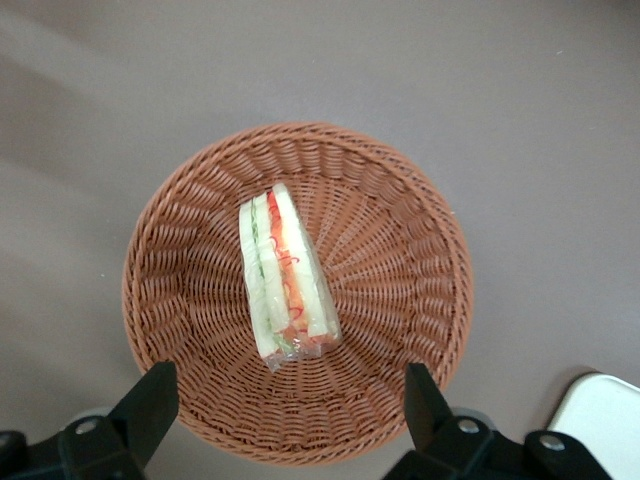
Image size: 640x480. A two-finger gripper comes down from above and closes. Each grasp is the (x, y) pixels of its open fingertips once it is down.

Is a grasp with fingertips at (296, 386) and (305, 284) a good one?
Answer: No

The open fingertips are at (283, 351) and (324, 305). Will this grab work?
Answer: No

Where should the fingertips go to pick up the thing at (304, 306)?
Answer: [[242, 312], [331, 283]]

